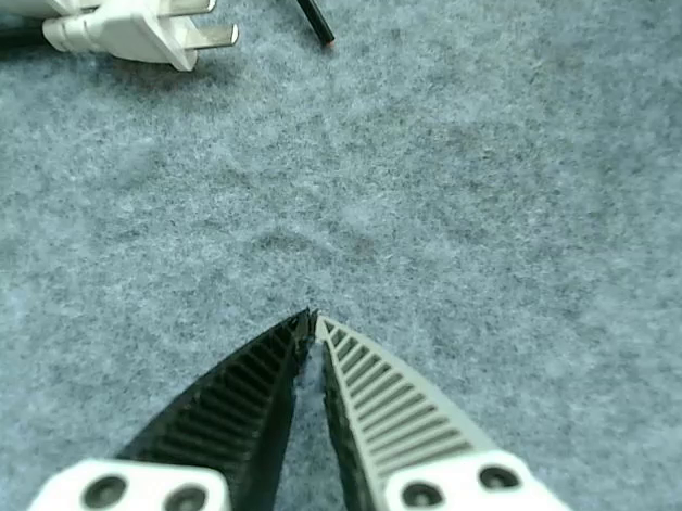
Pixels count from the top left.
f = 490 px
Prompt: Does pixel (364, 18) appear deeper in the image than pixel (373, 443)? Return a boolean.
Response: True

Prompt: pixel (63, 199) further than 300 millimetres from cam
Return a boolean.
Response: False

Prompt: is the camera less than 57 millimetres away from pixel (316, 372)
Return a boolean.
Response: False

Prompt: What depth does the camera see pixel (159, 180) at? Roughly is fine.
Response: 149 millimetres.

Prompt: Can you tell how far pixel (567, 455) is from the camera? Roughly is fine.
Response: 134 millimetres.

